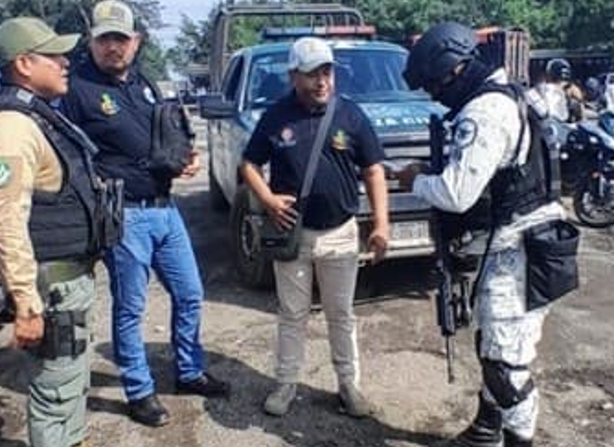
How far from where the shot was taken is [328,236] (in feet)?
11.9

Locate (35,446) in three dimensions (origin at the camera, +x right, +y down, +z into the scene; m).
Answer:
(-1.00, 0.82, 2.75)

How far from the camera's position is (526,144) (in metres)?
2.85

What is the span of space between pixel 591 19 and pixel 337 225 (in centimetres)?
3951

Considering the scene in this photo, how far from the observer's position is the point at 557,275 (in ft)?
9.43

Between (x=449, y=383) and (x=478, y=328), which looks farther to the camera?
(x=449, y=383)

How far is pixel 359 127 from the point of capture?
3621 mm

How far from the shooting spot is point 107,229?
289cm

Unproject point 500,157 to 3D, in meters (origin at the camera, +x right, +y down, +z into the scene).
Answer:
(0.71, -0.24, 2.78)

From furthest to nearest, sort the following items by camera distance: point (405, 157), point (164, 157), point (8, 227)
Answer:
point (405, 157)
point (164, 157)
point (8, 227)

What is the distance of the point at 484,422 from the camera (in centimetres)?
342

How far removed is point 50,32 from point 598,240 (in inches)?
246

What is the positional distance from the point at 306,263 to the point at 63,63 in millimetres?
1507

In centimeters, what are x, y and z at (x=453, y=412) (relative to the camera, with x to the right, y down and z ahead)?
(75, 98, 386)

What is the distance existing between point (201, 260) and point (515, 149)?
180 inches

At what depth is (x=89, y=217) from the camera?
2.78 metres

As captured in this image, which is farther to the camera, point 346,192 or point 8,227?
point 346,192

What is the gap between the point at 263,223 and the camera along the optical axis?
3.69 metres

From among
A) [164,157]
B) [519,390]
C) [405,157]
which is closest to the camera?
[519,390]

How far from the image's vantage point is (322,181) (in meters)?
3.56

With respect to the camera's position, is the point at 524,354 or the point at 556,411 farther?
the point at 556,411

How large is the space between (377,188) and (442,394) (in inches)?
48.4

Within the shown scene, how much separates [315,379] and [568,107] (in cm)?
659
